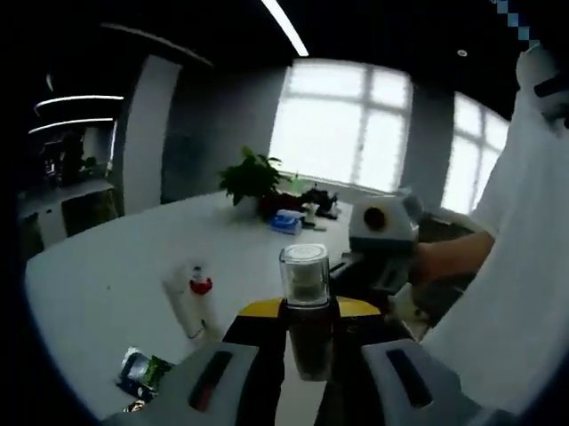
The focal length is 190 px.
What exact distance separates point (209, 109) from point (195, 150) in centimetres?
70.1

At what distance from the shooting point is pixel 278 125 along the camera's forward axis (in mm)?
2241

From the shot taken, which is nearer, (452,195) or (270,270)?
(270,270)

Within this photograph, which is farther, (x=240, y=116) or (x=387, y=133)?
(x=240, y=116)

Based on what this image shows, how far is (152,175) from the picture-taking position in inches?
80.63

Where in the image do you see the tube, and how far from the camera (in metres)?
(182,300), 0.235 metres

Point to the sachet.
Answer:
(142,373)

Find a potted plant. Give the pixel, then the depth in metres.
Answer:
(253, 177), 0.977 metres

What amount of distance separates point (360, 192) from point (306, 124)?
1.083 metres

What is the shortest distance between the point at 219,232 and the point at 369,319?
826 mm

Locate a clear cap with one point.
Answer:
(304, 286)

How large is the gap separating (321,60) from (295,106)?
31.22 inches

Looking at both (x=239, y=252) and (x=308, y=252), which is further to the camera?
(x=239, y=252)

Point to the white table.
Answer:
[107, 284]

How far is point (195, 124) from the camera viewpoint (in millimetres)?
2413

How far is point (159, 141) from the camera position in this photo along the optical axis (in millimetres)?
1958

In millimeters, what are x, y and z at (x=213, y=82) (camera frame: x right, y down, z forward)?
(-1450, -2199, 2191)

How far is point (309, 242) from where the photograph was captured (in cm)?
84.6

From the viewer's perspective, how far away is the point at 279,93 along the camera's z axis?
6.925ft

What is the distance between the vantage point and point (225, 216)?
0.986 meters

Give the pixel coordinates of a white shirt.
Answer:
(516, 248)

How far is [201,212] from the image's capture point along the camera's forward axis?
98.3 cm

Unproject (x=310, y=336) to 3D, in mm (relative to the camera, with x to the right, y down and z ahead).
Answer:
(5, 77, 106)
